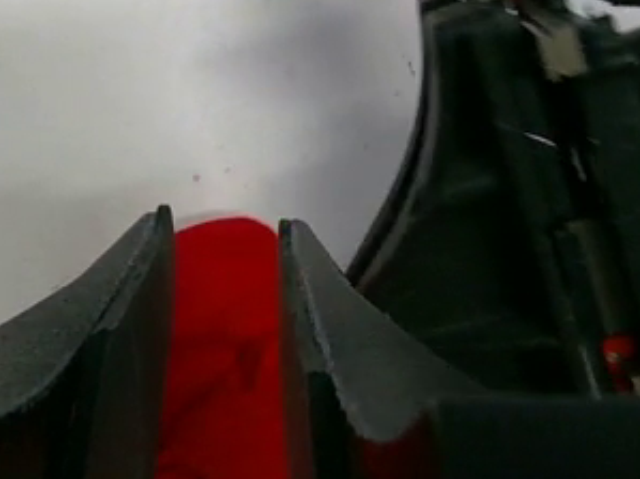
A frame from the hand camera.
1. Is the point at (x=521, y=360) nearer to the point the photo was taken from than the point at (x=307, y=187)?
yes
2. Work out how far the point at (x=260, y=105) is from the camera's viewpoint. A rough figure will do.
0.27 m
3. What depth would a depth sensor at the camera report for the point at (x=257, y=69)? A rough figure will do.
0.27 m
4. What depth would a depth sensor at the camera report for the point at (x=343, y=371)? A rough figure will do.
0.08 m
